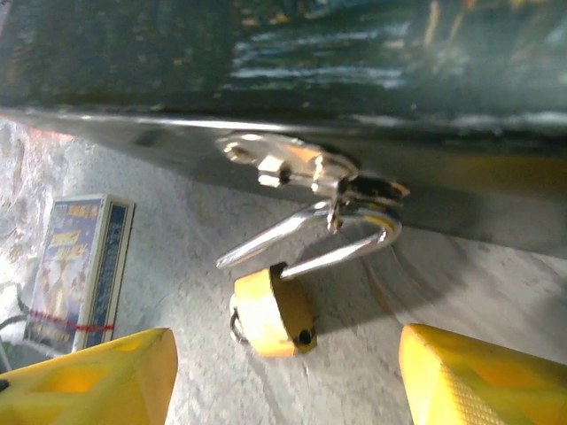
Of the padlock at [270, 312] and the spot at pixel [515, 32], the one nearer the lens is the spot at pixel [515, 32].
Relative to the camera, the spot at pixel [53, 173] sits at a depth of 27 cm.
The distance from the camera to the spot at pixel [534, 249] is 9 cm.
Out of the spot at pixel [469, 335] and the spot at pixel [194, 28], the one further from the camera is the spot at pixel [469, 335].
The actual distance between the padlock at [270, 312] and the spot at pixel [515, 32] is close to 10 cm.
The distance from the camera to the spot at pixel [103, 361] comes out to 7 cm.
Judging by eye, the spot at pixel [89, 44] is 7 cm from the camera.
